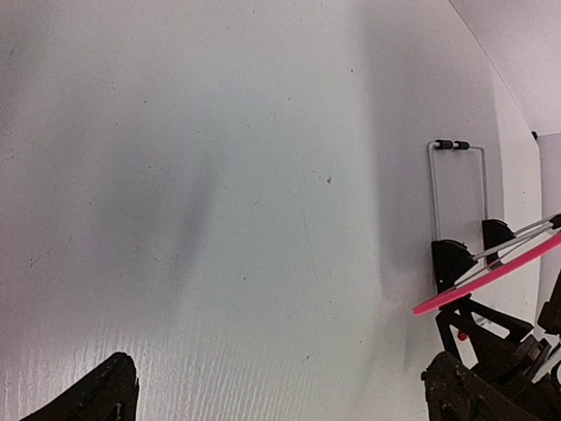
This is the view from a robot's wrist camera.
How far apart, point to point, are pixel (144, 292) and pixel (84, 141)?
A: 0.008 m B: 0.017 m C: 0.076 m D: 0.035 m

C

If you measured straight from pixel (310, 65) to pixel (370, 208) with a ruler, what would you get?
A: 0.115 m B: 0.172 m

A

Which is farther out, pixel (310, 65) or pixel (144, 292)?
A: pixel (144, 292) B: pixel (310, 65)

B

